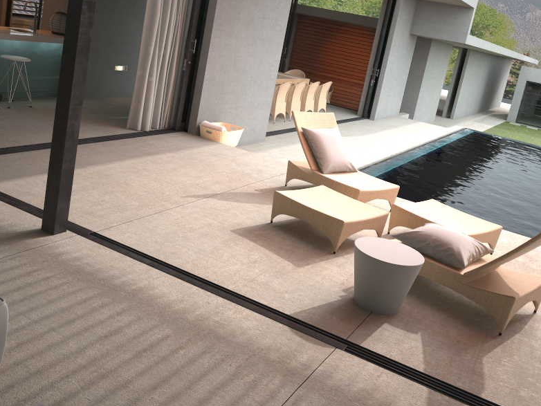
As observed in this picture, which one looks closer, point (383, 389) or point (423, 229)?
point (383, 389)

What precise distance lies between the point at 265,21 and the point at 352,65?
1163cm

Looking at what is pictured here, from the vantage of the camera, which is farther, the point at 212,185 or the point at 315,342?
the point at 212,185

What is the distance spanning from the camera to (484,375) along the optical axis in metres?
3.65

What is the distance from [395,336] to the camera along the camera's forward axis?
3887 millimetres

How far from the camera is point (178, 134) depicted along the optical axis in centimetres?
824

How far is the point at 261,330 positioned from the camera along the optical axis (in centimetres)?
358

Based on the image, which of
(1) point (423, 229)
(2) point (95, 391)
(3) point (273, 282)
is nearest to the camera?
(2) point (95, 391)

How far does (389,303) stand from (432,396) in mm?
891

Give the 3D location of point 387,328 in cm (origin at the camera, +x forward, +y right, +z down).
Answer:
(396, 74, 79)

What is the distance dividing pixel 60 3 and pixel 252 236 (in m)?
6.09

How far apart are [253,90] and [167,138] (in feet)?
7.09

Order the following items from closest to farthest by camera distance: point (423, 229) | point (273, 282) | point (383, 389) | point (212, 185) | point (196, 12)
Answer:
point (383, 389), point (273, 282), point (423, 229), point (212, 185), point (196, 12)

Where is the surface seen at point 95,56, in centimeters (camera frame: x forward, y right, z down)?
(923, -271, -226)

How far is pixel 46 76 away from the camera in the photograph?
875cm

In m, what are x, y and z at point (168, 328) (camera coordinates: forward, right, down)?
(3.41, -0.56, 0.68)

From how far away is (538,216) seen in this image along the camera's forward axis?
29.6 ft

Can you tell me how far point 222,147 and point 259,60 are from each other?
208 centimetres

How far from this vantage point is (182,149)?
7482mm

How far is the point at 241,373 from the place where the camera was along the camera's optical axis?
3.15 meters

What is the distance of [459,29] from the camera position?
15645 millimetres

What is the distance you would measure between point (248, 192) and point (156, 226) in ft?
5.14

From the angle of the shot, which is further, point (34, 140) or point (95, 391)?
point (34, 140)
